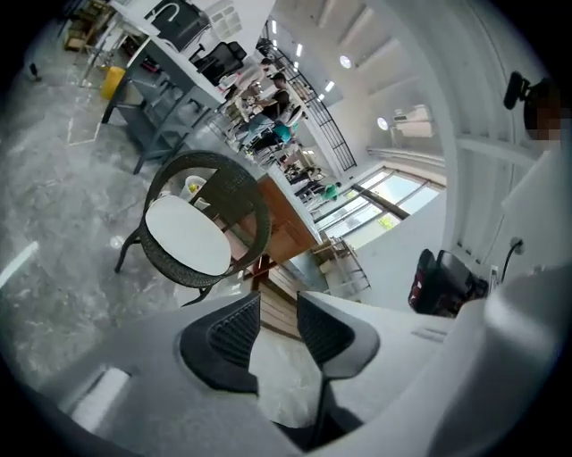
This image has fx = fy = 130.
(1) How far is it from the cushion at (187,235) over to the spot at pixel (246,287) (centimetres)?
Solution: 86.0 centimetres.
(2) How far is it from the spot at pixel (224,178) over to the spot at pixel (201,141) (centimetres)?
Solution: 108.6 centimetres.
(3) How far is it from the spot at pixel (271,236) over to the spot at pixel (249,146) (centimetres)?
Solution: 246.4 centimetres.
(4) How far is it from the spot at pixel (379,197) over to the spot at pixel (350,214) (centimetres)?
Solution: 112.1 centimetres.
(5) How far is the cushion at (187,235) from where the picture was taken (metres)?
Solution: 0.473 metres.
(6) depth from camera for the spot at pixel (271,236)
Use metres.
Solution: 0.939 metres.
